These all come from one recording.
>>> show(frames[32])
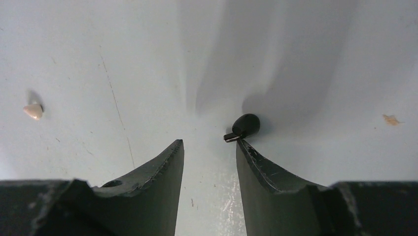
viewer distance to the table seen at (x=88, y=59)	7.1 in
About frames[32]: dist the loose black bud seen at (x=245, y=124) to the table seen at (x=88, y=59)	5.7 in
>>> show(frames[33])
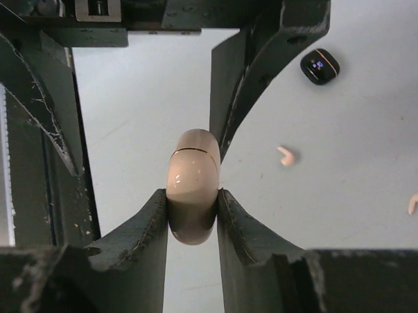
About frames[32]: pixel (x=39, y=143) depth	11.2 in
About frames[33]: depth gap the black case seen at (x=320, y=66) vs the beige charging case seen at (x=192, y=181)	12.3 in
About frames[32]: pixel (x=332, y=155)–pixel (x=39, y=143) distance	13.6 in
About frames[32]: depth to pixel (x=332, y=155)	5.1 in
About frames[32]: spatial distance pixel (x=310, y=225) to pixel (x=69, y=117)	10.1 in
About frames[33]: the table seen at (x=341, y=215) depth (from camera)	15.8 in
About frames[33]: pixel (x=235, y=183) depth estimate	16.6 in
